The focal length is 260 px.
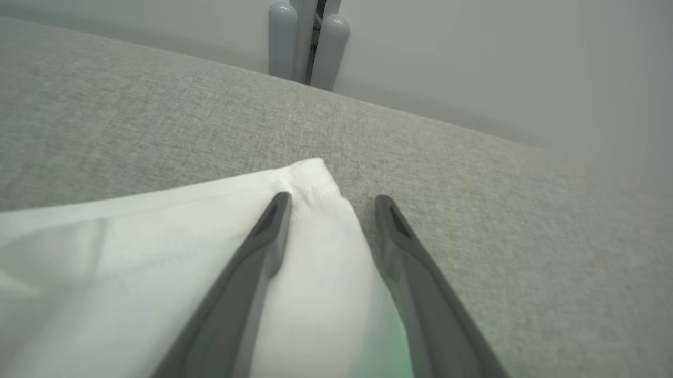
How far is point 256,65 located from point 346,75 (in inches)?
5.40

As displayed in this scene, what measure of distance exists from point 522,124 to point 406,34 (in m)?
0.246

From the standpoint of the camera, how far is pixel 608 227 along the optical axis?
14.9 cm

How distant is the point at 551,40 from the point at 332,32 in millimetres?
274

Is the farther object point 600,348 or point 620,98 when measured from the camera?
point 620,98

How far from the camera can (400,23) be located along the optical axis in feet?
1.055

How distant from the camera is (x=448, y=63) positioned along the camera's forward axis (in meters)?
0.353

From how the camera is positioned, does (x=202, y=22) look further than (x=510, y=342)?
Yes

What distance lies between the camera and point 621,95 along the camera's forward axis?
336mm

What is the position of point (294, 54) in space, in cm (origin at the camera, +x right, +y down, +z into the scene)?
(-5.7, -18.7, 36.4)

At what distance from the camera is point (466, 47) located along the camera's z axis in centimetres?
33.2

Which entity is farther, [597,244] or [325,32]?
[325,32]

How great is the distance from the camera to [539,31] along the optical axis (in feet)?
0.985

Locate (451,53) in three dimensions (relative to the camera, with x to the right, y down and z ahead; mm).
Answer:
(156, -177, 341)

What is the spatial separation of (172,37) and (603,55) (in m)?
0.581

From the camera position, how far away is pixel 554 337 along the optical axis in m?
0.102

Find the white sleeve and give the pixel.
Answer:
(131, 252)

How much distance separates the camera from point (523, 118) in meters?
0.401
